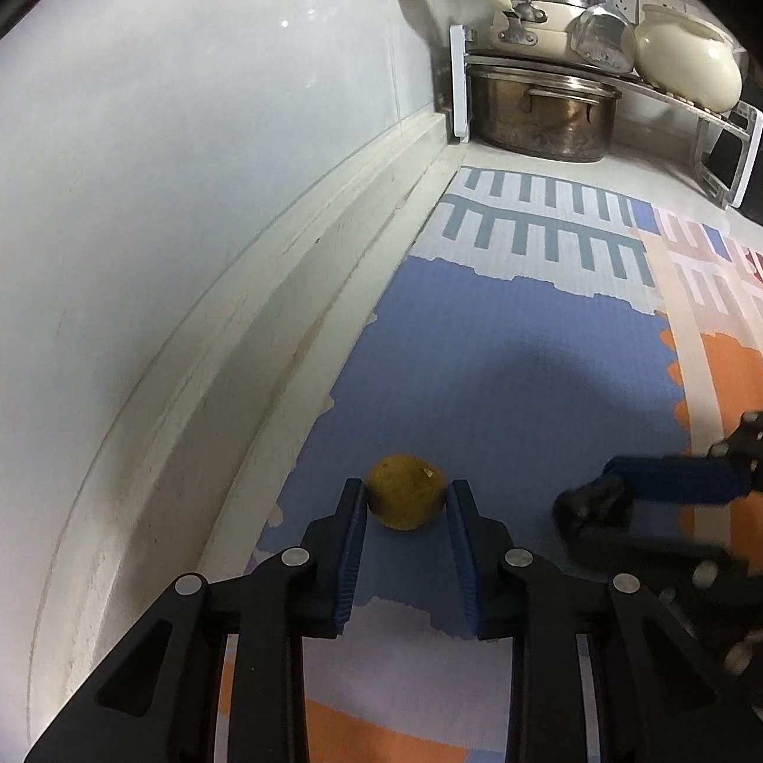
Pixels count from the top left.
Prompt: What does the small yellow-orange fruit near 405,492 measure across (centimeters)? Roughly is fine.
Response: Roughly 3 centimeters.

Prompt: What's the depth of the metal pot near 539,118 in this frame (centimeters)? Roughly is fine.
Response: Roughly 29 centimeters.

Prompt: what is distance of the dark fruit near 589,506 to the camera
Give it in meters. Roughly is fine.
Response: Roughly 0.11 meters.

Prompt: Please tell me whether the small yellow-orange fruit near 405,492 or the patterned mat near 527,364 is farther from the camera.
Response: The patterned mat.

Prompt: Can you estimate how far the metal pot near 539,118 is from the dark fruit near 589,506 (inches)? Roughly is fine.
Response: Roughly 16 inches.

